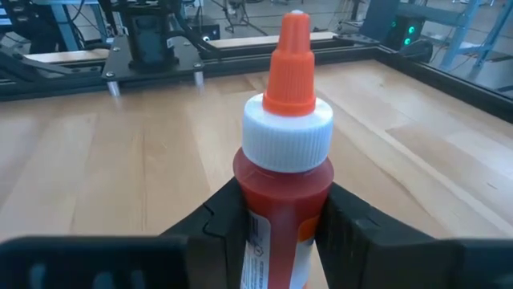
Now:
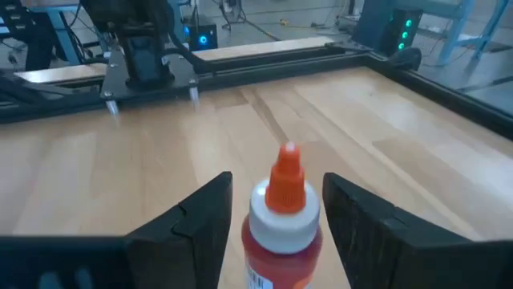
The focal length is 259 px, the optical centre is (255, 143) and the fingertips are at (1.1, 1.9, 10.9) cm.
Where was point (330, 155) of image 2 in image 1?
[343, 141]
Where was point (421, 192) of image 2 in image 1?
[439, 178]
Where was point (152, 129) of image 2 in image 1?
[155, 113]
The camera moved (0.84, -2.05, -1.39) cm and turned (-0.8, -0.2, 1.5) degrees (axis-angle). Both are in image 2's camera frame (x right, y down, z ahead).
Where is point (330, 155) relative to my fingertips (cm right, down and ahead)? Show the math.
Same point in image 1: (343, 141)
Lens distortion: small
Corrected for the turn = (343, 141) rotated by (0.8, 0.2, -1.5) degrees = (344, 135)
Parallax in y = 135 - 155 = -20 px
Pixels from centre = 135 - 143 = -8 px
Depth = (focal length * move down - pixels from centre * move ahead) / parallax = (259 * (-2.05) - (-8) * (-1.39)) / (-20) = (-530.95 - 11.12) / (-20) = -542.07 / (-20) = 27.1 cm
Right of the camera = (x - centre x) * depth / focal length = (330 - 255) * 27.1 / 259 = 7.8 cm
Down from the camera = (y - centre y) * depth / focal length = (155 - 143) * 27.1 / 259 = 1.3 cm
From the fingertips = (right, down, depth) - fingertips = (7.8, 1.3, 27.1) - (1.1, 1.9, 10.9) = (6.7, -0.6, 16.2) cm
If I closed now, would that point be between the fingertips? no
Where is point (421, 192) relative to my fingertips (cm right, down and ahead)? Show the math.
Same point in image 1: (439, 178)
Lens distortion: small
Corrected for the turn = (439, 178) rotated by (0.8, 0.2, -1.5) degrees = (441, 170)
Parallax in y = 170 - 192 = -22 px
Pixels from centre = 170 - 143 = 27 px
Depth = (focal length * move down - pixels from centre * move ahead) / parallax = (259 * (-2.05) - 27 * (-1.39)) / (-22) = (-530.95 - (-37.53)) / (-22) = -493.42 / (-22) = 22.4 cm
Right of the camera = (x - centre x) * depth / focal length = (421 - 255) * 22.4 / 259 = 14.4 cm
Down from the camera = (y - centre y) * depth / focal length = (192 - 143) * 22.4 / 259 = 4.2 cm
From the fingertips = (right, down, depth) - fingertips = (14.4, 4.2, 22.4) - (1.1, 1.9, 10.9) = (13.3, 2.3, 11.5) cm
If I closed now, would that point be between the fingertips? no
